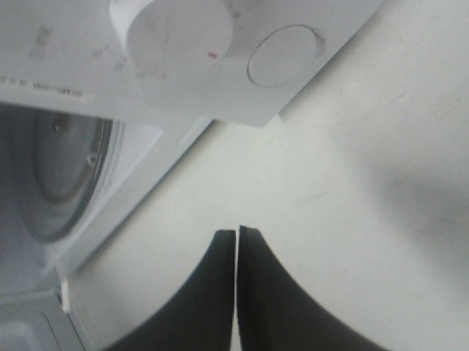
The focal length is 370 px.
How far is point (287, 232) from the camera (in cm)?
21.3
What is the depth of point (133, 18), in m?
0.105
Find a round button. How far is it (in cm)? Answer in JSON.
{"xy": [282, 55], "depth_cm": 16.4}
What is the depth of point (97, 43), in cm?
12.5
